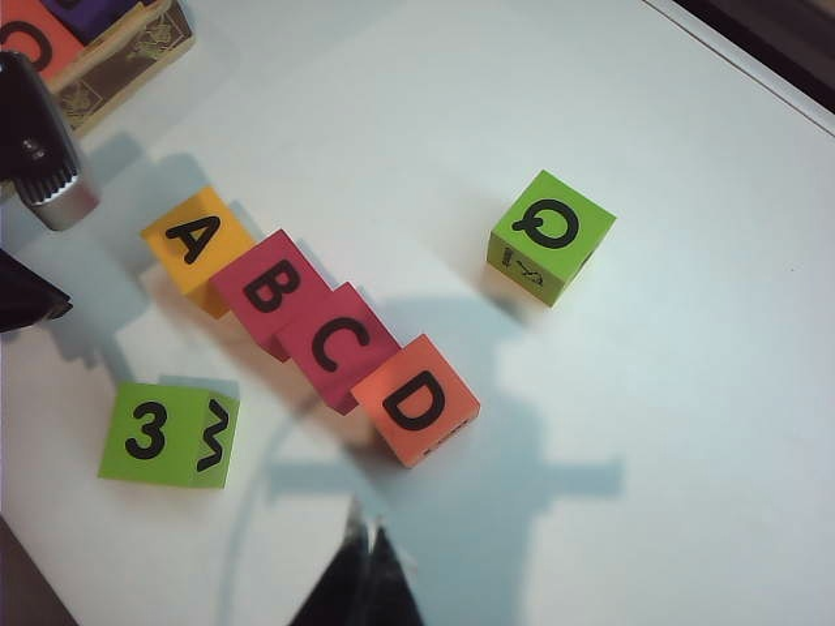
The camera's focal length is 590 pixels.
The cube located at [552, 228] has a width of 2.0 inches.
